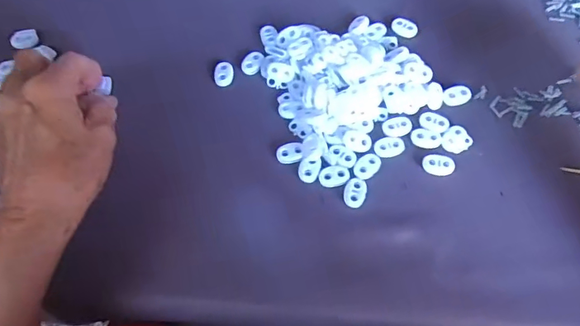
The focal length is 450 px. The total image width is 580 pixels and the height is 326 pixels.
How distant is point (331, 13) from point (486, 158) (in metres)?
0.19

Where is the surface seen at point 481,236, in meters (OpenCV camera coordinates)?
(0.133, 0.051, 0.310)

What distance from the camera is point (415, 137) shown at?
34.2cm

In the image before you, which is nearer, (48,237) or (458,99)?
(48,237)

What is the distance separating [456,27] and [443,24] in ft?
0.04

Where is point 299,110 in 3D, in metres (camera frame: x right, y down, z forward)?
(0.007, -0.042, 0.352)

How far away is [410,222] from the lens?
12.40 inches

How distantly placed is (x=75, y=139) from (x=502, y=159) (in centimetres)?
29.8

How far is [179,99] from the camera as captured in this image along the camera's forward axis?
1.206 ft

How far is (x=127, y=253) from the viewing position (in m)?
0.32

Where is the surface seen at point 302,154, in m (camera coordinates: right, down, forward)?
(0.009, -0.006, 0.336)

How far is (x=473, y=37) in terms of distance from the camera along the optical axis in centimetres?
38.2

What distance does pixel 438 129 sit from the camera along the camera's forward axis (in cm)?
34.2

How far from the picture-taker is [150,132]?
349 millimetres

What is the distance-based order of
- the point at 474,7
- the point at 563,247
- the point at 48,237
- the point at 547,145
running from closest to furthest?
the point at 48,237, the point at 563,247, the point at 547,145, the point at 474,7

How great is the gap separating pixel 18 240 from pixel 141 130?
0.404 ft

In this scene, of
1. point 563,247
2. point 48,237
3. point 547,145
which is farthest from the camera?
point 547,145

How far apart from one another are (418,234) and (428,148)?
6.9 cm

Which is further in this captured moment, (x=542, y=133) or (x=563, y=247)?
(x=542, y=133)

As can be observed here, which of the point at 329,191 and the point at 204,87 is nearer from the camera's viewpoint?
the point at 329,191

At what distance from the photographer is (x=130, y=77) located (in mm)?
373

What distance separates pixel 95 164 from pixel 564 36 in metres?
0.39

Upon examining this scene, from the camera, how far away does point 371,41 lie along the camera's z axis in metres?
0.38
